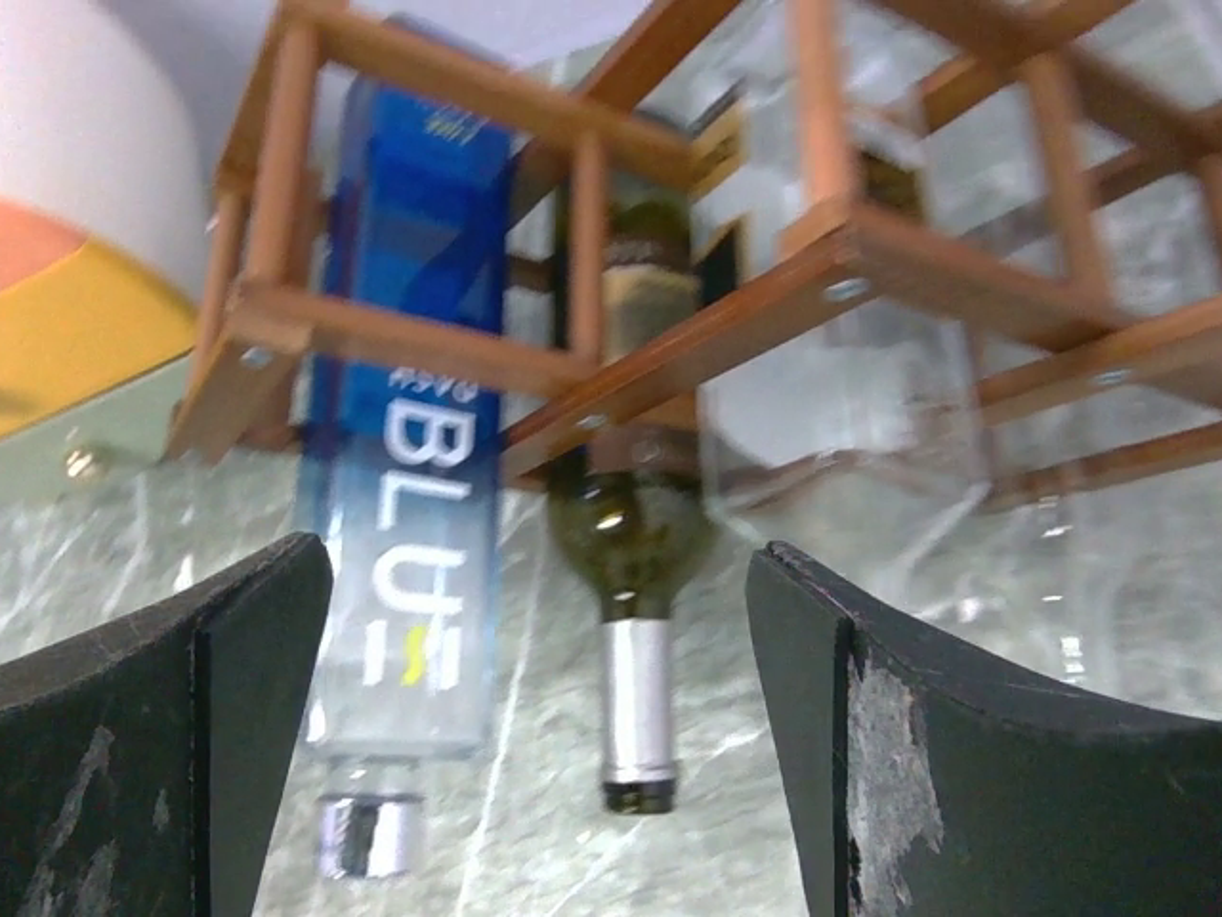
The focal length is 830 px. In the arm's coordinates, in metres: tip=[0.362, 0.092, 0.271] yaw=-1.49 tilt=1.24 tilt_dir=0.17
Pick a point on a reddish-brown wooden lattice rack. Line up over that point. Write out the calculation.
Reddish-brown wooden lattice rack: at (816, 115)
Going straight down, the gripper lands at: (704, 684)
Gap right in the picture ≈ 0.061 m
Gap up in the picture ≈ 0.117 m
Picture right, in the arm's axes = (cos(yaw), sin(yaw)) = (cos(-1.49), sin(-1.49)) = (0.081, -0.997)
Picture up, in the arm's axes = (-sin(yaw), cos(yaw)) = (0.997, 0.081)
Move = gap right * picture right + gap up * picture up = 0.061 * (0.081, -0.997) + 0.117 * (0.997, 0.081) = (0.122, -0.051) m
New position = tip + move = (0.362, 0.092) + (0.122, -0.051) = (0.484, 0.041) m
Distance to move = sqrt(0.122^2 + (-0.051)^2) = 0.132 m
Lined up before moving (within 0.02 m)? 0.132 >= 0.02, so no
